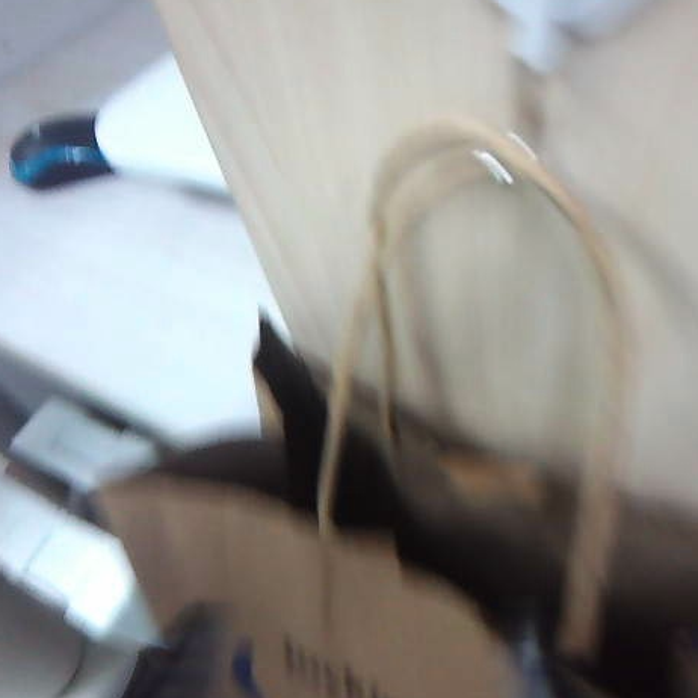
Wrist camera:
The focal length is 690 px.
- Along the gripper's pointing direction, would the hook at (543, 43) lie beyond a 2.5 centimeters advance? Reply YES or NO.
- YES
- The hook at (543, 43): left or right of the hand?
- right
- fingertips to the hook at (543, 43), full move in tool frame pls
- 2.5 centimeters right, 6.4 centimeters up, 5.7 centimeters forward
